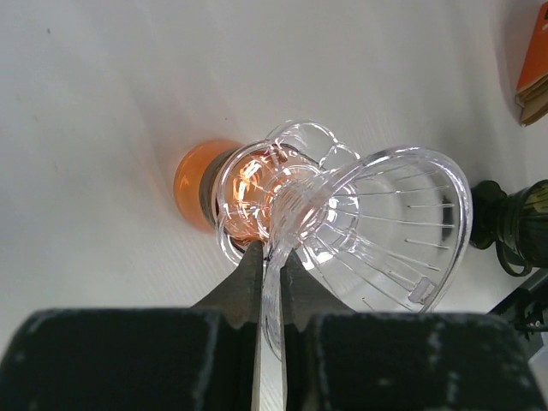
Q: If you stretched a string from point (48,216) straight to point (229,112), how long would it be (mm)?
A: 175 mm
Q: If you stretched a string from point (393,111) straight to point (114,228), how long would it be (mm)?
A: 323 mm
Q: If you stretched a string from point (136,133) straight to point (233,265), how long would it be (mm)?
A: 152 mm
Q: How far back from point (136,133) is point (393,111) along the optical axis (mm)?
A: 106 mm
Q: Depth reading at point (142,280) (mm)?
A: 301 mm
